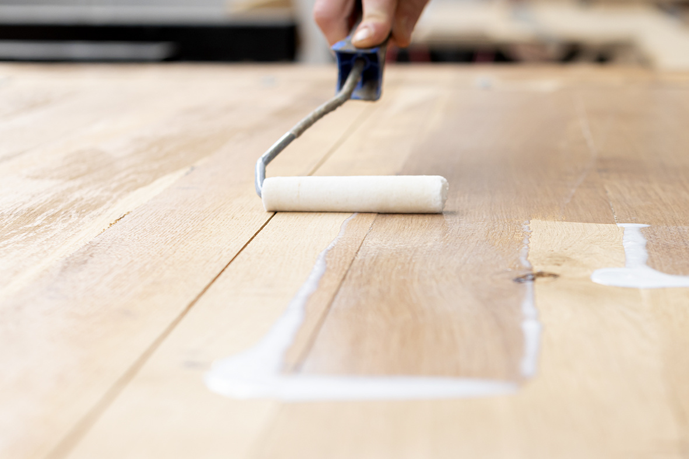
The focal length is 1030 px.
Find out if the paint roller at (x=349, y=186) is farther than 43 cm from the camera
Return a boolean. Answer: true
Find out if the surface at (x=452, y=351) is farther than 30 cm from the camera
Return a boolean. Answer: true
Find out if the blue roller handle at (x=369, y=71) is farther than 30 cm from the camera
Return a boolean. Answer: true
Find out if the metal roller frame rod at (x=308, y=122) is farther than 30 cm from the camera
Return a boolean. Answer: true
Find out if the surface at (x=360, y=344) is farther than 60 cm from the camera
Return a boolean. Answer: false
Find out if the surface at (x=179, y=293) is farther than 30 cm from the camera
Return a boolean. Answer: true
